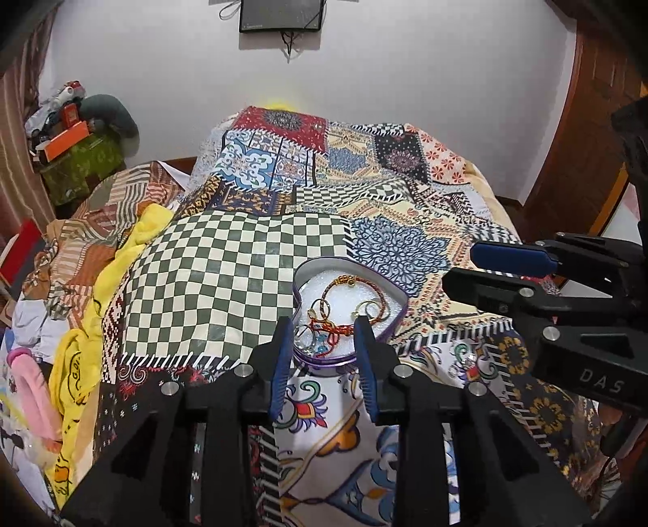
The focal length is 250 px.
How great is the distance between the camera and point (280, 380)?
81 millimetres

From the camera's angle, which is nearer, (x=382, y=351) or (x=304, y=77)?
(x=382, y=351)

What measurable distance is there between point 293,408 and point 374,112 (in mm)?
1461

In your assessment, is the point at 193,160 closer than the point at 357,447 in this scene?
No

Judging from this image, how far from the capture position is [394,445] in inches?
4.73

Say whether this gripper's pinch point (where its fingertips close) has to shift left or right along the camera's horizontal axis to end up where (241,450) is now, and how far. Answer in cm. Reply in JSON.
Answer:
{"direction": "left", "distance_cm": 2.0}

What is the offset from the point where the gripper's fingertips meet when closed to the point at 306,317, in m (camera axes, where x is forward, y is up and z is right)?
(0.070, -0.011, -0.015)

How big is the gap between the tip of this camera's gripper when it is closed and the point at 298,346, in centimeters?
5.4

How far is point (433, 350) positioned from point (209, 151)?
549 mm

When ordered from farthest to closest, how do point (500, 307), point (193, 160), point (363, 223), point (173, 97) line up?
point (173, 97) > point (193, 160) > point (363, 223) > point (500, 307)

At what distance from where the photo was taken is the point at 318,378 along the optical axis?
182 millimetres

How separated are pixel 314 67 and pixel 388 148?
2.626ft

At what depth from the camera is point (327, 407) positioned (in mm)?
159

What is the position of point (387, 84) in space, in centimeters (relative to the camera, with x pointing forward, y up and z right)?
(109.0, 97.4, 34.7)

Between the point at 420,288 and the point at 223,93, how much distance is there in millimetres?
1384

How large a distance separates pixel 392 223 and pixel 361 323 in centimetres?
23.3

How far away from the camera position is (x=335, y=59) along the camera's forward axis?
97.6cm

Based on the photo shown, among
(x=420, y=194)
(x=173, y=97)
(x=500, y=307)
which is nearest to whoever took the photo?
(x=500, y=307)

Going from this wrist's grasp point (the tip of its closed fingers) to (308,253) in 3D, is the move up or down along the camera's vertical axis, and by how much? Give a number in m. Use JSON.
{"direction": "up", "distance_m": 0.043}

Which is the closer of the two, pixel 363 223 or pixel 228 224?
pixel 228 224

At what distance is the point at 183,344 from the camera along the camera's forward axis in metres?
0.176

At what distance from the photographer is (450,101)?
1148 mm

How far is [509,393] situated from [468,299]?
12.5 cm

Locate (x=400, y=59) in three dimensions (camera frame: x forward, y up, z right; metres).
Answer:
(0.973, 1.090, 0.409)

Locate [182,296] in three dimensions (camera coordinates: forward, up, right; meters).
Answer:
(0.201, -0.033, -0.130)

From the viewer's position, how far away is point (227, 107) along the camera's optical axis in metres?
1.100

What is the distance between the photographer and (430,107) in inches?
46.87
